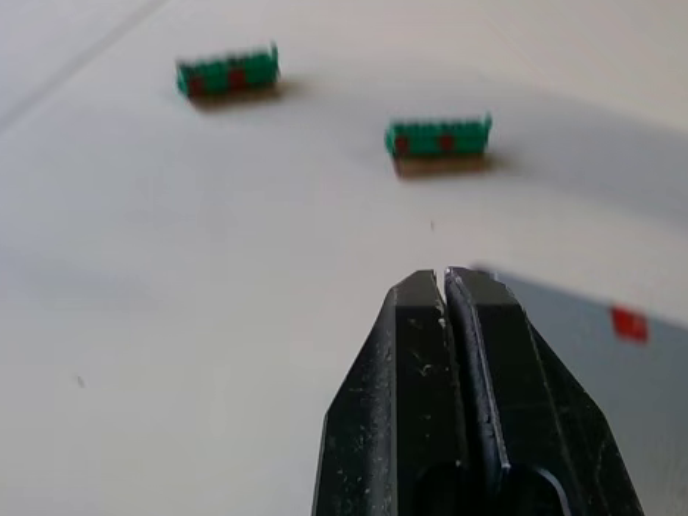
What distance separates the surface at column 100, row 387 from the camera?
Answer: 18.2 centimeters.
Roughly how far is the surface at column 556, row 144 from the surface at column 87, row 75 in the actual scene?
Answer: 23.0 centimeters.
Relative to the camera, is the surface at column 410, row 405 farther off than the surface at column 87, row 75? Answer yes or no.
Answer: No.
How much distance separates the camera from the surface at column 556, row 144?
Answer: 28.3 centimeters.
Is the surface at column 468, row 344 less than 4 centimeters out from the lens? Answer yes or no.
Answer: No.
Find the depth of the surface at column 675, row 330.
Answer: 14.5 centimeters.
